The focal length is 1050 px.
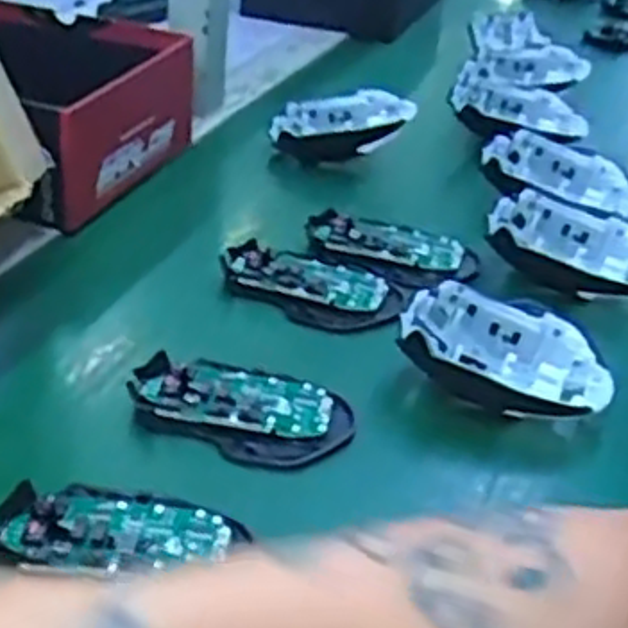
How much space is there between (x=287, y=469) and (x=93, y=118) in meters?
0.289

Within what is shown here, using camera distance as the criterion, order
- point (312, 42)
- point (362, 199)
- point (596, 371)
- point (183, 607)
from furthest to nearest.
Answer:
point (312, 42), point (362, 199), point (596, 371), point (183, 607)

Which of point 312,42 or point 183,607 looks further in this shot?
point 312,42

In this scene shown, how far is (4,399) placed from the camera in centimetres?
59.2

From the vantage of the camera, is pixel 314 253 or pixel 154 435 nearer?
pixel 154 435

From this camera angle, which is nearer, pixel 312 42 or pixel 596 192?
pixel 596 192

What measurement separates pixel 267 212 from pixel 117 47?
19.1 centimetres

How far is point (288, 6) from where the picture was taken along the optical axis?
1179 millimetres

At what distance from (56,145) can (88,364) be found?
17.0 cm

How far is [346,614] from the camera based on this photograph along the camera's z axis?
0.968 ft

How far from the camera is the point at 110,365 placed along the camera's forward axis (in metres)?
0.581

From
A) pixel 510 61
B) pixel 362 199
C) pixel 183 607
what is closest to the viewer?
pixel 183 607

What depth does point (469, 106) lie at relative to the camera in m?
0.883

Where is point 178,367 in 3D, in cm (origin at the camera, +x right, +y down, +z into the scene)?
(-7.5, 3.0, 57.6)

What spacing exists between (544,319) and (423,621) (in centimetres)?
32.9

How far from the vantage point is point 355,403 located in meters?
0.577

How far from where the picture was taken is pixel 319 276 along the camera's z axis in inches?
26.43

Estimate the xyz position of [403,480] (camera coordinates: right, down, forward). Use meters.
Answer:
(0.045, 0.085, 0.542)

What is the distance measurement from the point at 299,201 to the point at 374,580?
0.515 m

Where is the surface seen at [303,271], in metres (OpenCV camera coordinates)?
(-0.007, -0.028, 0.675)

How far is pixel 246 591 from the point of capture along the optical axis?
0.288 meters

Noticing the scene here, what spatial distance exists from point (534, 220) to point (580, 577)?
17.26 inches

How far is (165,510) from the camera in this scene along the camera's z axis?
1.577 ft
